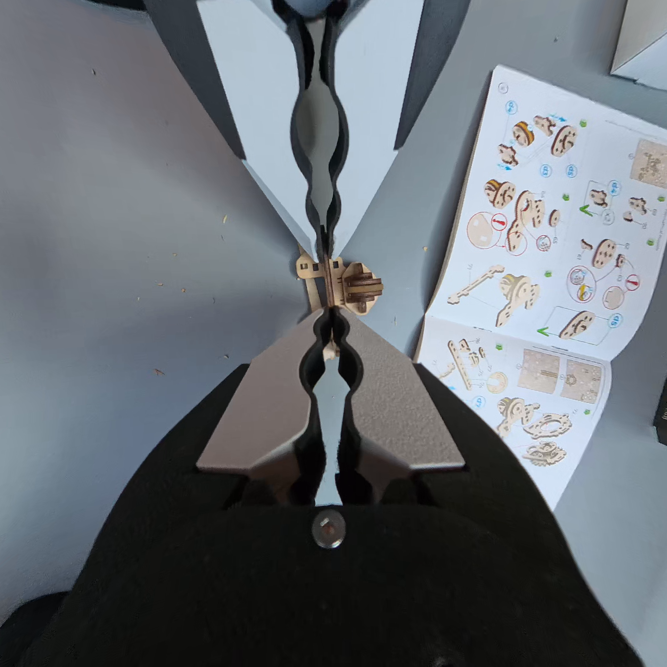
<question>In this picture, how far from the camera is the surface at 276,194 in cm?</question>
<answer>11.8 cm</answer>
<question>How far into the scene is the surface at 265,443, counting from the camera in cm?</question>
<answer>6.9 cm</answer>
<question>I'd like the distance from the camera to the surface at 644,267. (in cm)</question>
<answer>18.2 cm</answer>
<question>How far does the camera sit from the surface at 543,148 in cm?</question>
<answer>17.1 cm</answer>
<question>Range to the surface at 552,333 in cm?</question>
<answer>18.8 cm</answer>
